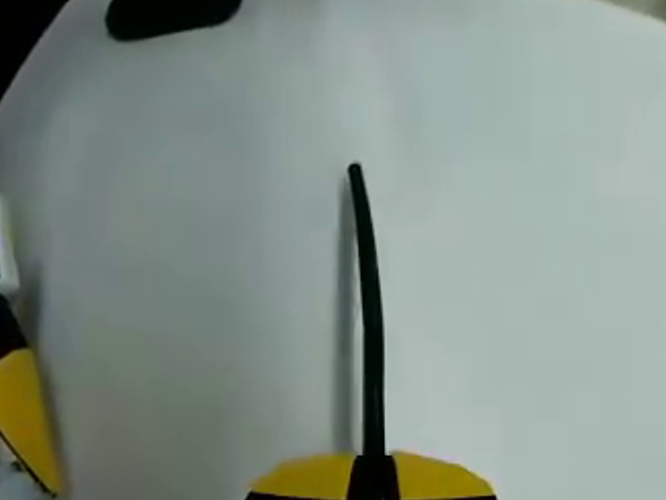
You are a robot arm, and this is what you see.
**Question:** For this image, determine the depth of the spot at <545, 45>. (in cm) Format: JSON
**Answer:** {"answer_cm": 25.1}

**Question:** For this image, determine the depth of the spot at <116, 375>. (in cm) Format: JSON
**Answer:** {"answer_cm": 14.1}

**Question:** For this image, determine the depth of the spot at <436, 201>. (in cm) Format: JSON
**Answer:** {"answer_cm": 18.2}

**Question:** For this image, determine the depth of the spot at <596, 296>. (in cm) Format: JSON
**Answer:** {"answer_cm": 16.2}

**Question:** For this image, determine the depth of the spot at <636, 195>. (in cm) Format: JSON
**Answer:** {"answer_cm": 19.1}

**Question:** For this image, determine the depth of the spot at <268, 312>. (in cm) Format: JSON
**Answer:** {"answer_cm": 15.6}

